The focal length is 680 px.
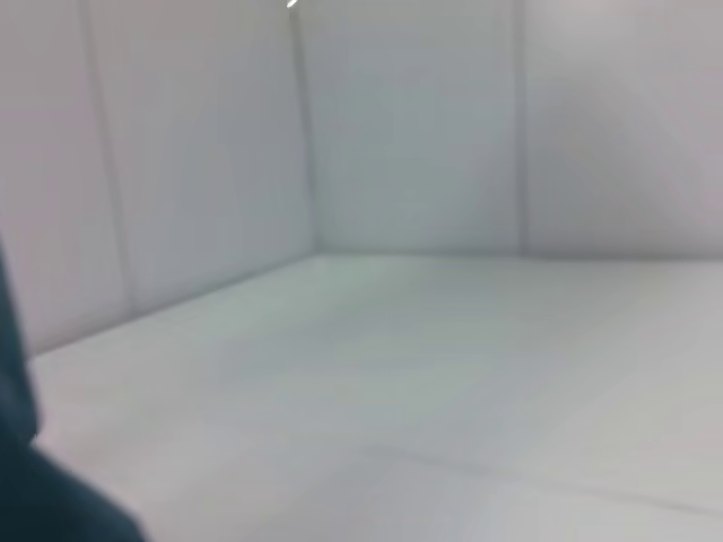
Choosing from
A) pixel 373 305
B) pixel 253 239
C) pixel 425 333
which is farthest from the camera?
pixel 253 239

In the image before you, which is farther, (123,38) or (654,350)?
(123,38)

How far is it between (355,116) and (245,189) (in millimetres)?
214

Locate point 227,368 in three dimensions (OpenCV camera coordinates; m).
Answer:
(-0.141, 0.096, 0.691)

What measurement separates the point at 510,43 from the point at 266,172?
435mm

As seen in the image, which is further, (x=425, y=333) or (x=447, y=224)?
(x=447, y=224)

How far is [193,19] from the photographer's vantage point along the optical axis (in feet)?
3.292

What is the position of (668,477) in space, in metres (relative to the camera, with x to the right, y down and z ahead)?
(0.174, 0.118, 0.401)

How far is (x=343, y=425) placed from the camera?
0.523 metres

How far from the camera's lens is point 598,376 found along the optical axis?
556mm

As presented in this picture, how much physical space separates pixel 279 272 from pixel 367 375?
1.799 ft

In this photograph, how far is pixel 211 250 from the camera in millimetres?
1059

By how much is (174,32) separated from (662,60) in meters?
0.654

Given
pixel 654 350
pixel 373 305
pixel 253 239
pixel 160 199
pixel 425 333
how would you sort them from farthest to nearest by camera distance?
pixel 253 239 > pixel 160 199 > pixel 373 305 > pixel 425 333 > pixel 654 350

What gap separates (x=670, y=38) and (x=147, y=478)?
76.2cm

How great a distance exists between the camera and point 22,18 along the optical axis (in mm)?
808

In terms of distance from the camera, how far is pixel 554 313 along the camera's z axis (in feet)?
2.418

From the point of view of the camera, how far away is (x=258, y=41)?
110.4 cm

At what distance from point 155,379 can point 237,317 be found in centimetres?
21.3

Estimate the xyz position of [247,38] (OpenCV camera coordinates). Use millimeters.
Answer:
(-189, -370, 1087)

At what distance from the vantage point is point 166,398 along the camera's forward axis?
632 millimetres

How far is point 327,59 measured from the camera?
112.9cm

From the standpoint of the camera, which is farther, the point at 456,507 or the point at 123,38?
the point at 123,38
